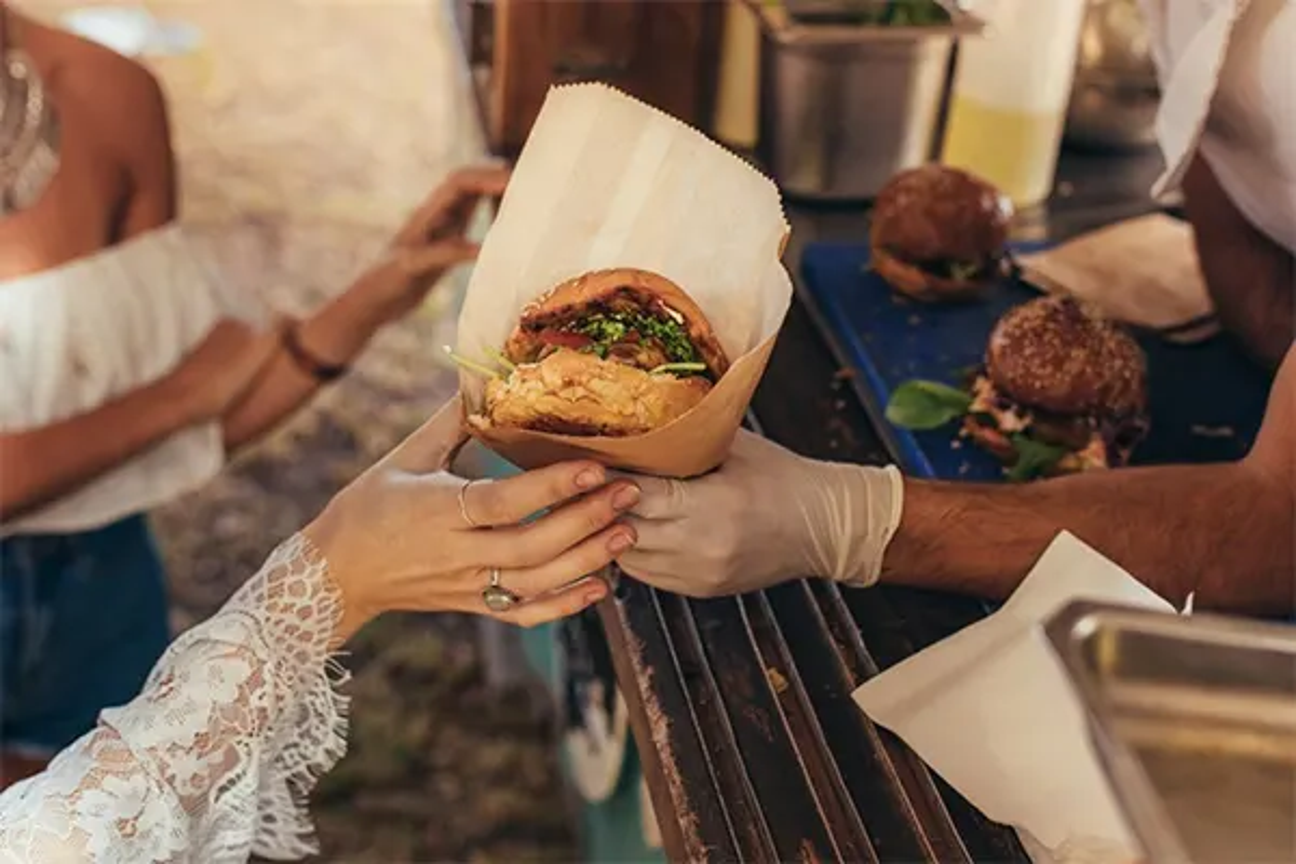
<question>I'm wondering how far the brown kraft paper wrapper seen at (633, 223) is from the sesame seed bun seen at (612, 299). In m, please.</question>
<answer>~0.06 m</answer>
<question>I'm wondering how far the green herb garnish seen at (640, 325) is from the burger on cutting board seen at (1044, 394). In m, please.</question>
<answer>~0.34 m</answer>
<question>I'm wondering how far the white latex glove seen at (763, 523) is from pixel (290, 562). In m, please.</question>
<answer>~0.26 m</answer>
